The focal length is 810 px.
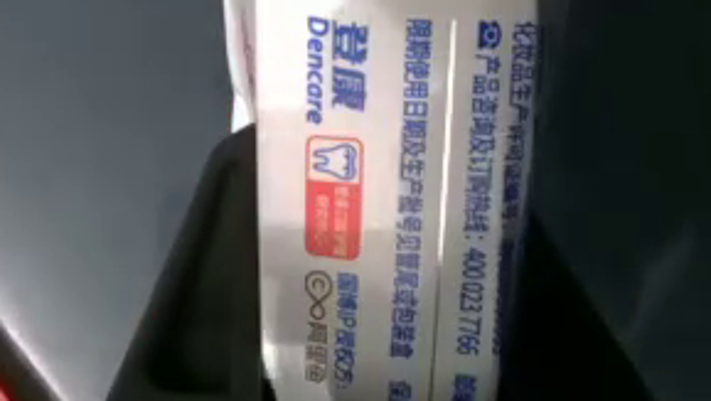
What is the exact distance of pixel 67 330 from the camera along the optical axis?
23.8 cm

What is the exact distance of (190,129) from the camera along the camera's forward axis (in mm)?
258

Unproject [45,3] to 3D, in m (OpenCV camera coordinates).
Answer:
(-0.101, -0.064, 0.254)

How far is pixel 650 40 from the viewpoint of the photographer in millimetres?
297

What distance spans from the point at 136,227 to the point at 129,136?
0.03 metres

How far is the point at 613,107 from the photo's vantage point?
293mm

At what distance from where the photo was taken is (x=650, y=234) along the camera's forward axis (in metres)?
0.29

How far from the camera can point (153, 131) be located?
25.5cm

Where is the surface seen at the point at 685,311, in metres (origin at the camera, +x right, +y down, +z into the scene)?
(0.111, 0.037, 0.286)

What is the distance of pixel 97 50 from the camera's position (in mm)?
255

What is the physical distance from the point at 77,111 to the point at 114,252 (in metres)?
0.05

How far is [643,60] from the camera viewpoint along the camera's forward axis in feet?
0.97

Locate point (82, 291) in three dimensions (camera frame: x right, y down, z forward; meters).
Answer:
(-0.083, 0.028, 0.241)

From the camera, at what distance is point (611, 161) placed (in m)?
0.29

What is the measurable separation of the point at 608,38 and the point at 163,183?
166 mm
